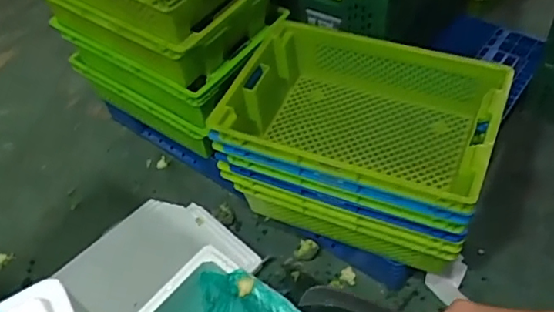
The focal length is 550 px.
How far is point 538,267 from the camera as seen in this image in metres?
1.421

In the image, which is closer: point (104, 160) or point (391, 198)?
point (391, 198)

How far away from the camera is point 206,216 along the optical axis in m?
1.551

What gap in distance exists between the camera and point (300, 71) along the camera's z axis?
1412mm

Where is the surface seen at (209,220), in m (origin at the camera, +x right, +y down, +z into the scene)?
(-0.190, 0.181, 1.546)

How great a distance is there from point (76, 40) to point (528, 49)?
1317 millimetres

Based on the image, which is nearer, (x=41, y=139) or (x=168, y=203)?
(x=168, y=203)

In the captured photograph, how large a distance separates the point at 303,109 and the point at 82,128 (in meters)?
0.847

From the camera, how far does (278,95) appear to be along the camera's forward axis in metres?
1.392

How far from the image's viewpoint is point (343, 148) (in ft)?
4.373

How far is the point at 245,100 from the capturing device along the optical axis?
49.83 inches

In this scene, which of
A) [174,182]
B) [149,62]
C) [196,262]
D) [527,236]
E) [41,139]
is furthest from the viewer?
[41,139]

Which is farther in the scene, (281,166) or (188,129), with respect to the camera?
(188,129)

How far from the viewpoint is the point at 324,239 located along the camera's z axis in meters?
1.443

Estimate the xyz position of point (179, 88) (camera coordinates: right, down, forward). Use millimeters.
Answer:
(-234, -160, 1319)

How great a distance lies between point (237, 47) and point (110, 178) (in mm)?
671

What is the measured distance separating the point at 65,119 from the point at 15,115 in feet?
0.528

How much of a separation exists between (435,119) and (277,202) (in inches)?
17.10

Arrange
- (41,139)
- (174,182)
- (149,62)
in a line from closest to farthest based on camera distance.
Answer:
(149,62) → (174,182) → (41,139)

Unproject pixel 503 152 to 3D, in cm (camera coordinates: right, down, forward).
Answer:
(67.3, -1.1, 163.8)

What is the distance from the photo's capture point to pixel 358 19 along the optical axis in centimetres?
137.5

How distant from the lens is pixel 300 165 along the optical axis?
3.727 feet

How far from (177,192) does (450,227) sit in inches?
31.96
